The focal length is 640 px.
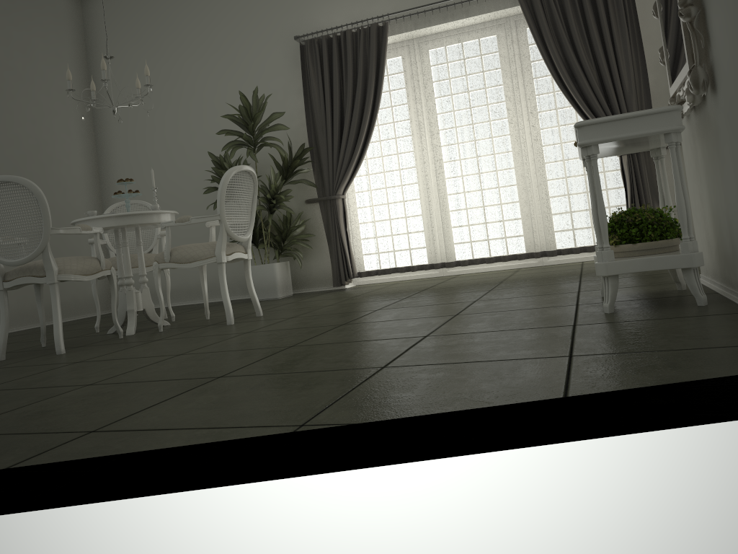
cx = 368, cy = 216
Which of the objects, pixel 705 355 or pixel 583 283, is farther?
pixel 583 283

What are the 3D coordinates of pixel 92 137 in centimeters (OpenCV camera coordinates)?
(-333, -96, 767)

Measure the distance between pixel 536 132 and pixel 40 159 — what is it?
5.21 m

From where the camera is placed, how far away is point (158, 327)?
428 cm

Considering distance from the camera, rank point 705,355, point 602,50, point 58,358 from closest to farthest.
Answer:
point 705,355 → point 58,358 → point 602,50

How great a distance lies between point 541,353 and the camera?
1969 mm

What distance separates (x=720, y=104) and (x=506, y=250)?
12.0 ft

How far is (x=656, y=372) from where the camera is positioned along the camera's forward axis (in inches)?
61.6

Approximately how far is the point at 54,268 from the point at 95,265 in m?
0.30

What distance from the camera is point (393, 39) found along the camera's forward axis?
6.41 m

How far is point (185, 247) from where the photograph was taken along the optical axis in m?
4.32

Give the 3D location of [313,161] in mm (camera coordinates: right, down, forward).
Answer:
(-575, -572, 6555)

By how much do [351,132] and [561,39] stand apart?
2139 mm

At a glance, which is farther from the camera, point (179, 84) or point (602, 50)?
point (179, 84)

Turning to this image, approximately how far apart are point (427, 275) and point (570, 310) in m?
3.77

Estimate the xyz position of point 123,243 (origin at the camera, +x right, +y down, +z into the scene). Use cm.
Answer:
(-174, 19, 451)

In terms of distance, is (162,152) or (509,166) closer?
(509,166)

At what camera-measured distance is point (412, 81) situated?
6339 mm

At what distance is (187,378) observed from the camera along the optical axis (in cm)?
233

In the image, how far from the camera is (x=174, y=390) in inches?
83.4

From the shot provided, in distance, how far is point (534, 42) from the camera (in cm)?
601

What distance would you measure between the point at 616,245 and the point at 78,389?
89.4 inches

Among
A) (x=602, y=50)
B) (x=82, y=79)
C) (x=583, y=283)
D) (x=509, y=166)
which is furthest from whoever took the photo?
(x=82, y=79)
